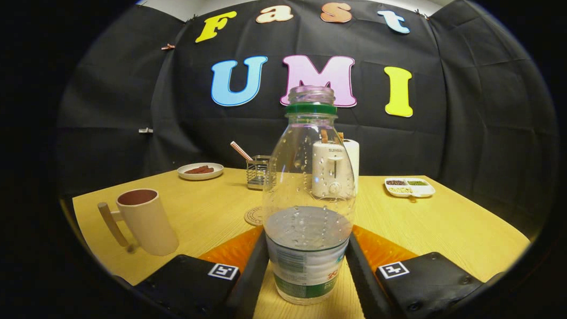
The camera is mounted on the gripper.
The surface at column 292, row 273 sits 10.0 cm from the camera.
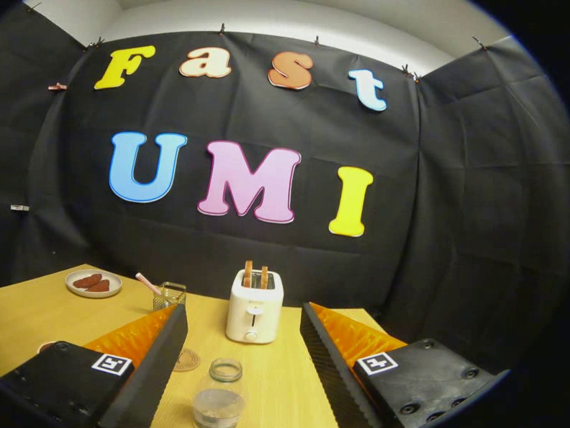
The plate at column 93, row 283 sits 54.4 cm from the camera.
